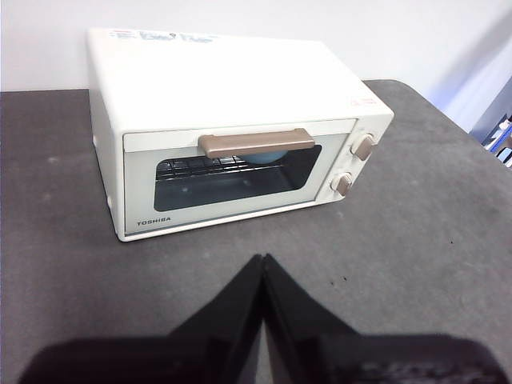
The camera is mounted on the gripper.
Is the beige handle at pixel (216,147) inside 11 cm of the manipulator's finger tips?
No
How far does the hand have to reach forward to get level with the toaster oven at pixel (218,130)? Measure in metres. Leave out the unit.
0.264
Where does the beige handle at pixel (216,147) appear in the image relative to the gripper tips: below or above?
Above
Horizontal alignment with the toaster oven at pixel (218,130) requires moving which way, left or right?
left
